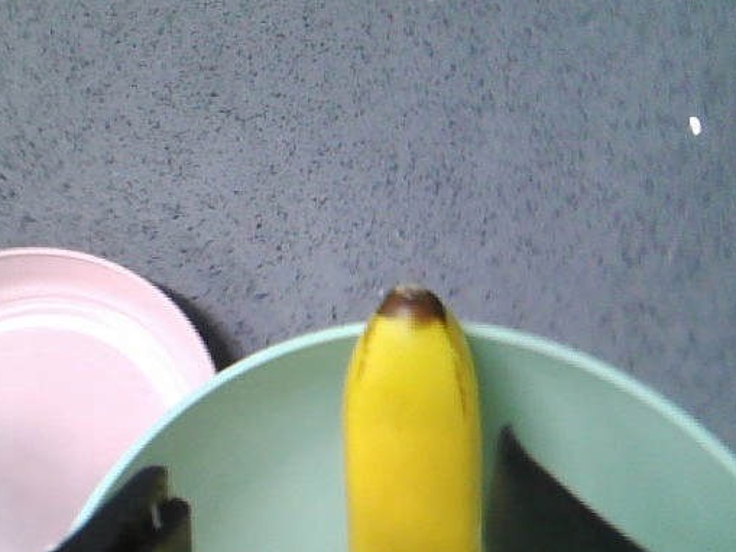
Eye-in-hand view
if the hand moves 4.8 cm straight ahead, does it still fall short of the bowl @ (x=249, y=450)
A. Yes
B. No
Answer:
A
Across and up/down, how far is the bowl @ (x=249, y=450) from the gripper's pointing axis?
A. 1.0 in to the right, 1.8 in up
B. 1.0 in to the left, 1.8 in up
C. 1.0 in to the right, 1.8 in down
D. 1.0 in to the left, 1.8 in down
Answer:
D
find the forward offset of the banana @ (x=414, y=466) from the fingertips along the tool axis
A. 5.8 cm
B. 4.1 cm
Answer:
A
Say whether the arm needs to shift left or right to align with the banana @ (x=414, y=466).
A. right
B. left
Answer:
A
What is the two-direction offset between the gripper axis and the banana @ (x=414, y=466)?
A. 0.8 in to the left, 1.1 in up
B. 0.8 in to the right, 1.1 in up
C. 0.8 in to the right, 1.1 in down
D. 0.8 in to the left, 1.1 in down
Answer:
C
